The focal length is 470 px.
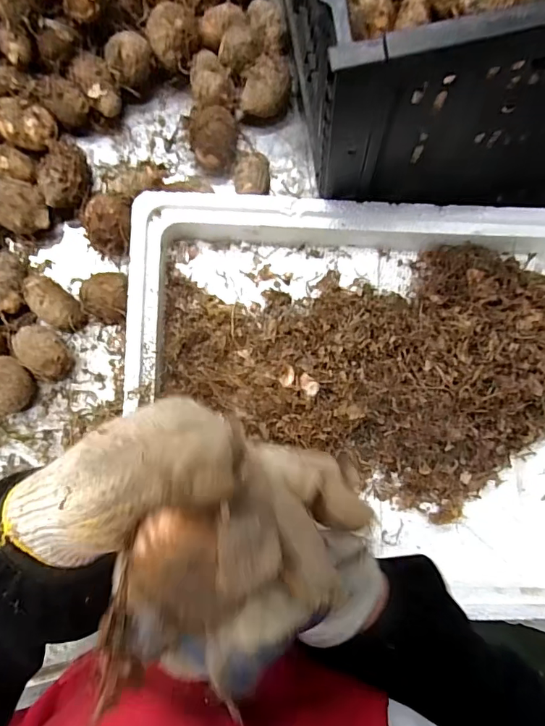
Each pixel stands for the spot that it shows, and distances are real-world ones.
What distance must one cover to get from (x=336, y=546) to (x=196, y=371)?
26.7 cm

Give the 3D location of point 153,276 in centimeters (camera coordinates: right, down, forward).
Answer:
(-10.8, -7.4, 43.7)

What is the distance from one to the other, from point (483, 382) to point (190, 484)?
1.117 feet

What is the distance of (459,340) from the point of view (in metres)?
0.432

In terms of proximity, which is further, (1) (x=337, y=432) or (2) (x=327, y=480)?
(1) (x=337, y=432)

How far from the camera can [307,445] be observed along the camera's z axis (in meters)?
0.414

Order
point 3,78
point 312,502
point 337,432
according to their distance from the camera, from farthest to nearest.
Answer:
point 3,78
point 337,432
point 312,502

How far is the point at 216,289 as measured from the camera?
47.0 centimetres

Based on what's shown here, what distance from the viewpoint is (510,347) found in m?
0.434

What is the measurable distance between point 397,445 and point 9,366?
14.28 inches

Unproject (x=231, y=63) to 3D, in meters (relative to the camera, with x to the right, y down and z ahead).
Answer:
(-0.041, -0.287, 0.498)

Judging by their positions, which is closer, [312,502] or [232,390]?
[312,502]

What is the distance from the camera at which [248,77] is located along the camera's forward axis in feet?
1.624

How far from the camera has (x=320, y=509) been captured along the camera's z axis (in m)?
0.199

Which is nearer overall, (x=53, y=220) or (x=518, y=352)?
(x=518, y=352)

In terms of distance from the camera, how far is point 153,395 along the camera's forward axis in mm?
415

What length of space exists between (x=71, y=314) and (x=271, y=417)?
0.214 m

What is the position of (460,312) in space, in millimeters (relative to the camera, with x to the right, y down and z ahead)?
(176, -43, 448)

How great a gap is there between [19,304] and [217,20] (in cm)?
34.1

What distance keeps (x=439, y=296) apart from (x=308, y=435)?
0.618ft

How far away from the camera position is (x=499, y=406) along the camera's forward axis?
418 millimetres

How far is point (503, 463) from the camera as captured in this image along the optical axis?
44.9 centimetres

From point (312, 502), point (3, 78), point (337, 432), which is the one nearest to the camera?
point (312, 502)
